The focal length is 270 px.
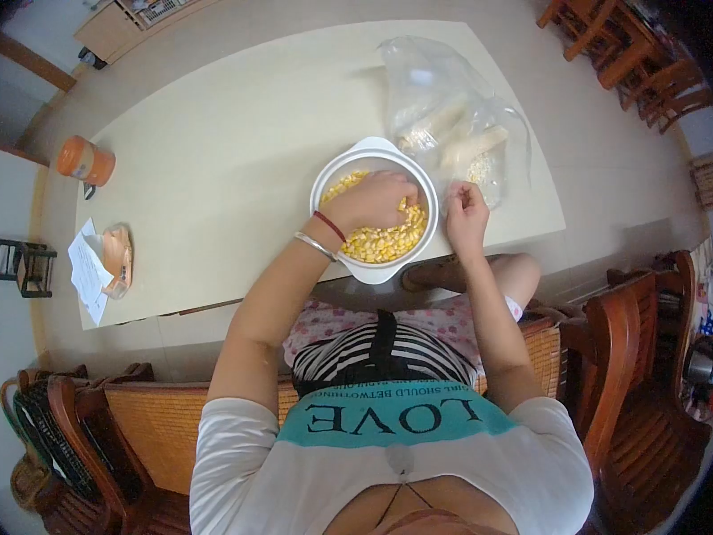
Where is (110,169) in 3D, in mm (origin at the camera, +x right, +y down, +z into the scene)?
(-627, -266, 454)

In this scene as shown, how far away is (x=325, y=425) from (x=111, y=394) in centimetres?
99.0

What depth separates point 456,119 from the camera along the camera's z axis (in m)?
0.401

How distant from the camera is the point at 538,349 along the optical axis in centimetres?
58.2

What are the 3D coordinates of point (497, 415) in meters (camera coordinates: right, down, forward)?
(0.154, 0.154, 0.232)

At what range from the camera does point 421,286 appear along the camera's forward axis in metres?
0.909

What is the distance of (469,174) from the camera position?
438mm

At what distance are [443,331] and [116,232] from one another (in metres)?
0.692

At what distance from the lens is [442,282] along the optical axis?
0.896m

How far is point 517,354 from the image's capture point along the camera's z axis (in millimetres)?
340

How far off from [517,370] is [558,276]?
888 mm

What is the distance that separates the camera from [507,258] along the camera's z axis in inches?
22.43

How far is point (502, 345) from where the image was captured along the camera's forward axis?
0.350 m

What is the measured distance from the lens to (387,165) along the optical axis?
413 millimetres

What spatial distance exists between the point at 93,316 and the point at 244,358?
0.567 meters

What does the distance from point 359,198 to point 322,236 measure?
0.216 feet

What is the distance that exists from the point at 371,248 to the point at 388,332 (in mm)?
127

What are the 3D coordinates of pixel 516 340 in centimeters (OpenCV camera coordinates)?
(24.0, 10.5, 34.6)
